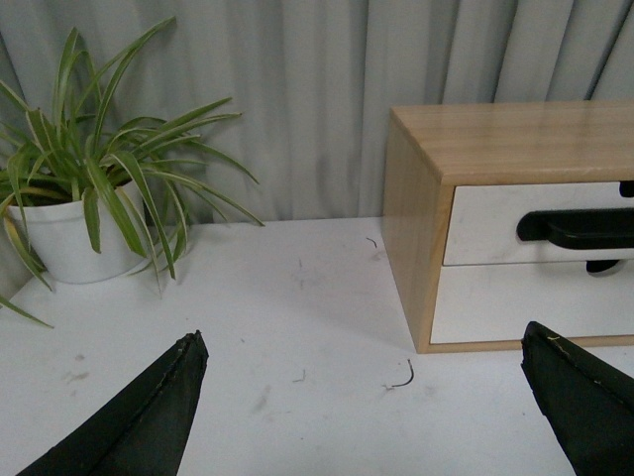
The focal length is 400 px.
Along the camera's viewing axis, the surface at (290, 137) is 0.611 metres out.
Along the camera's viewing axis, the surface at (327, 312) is 0.488 metres out.
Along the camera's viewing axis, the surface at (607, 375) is 0.078 metres out.
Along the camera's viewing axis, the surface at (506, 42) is 0.551 metres out.
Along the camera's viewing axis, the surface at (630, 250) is 0.343 metres out.
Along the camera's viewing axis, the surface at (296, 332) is 0.461 metres out.
